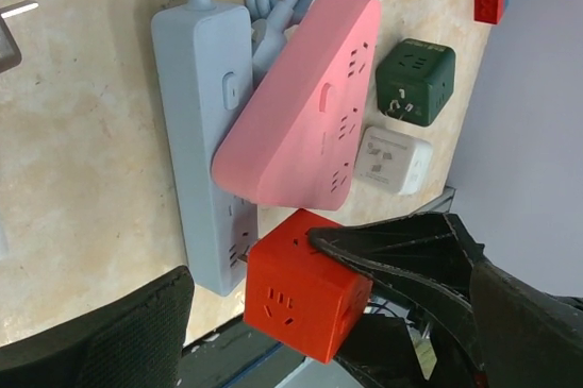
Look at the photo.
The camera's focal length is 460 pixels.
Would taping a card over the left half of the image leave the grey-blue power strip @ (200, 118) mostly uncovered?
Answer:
no
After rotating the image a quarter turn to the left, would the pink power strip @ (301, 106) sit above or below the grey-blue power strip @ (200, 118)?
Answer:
above
